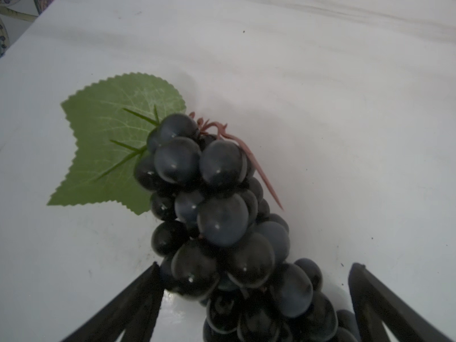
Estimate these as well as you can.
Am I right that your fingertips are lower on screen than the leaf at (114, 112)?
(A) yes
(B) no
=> A
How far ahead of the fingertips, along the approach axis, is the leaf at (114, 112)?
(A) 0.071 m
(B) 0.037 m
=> B
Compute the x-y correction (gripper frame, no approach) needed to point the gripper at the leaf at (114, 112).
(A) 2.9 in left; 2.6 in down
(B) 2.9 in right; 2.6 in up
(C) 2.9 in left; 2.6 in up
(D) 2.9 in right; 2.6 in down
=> C
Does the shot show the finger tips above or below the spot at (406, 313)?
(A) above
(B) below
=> A
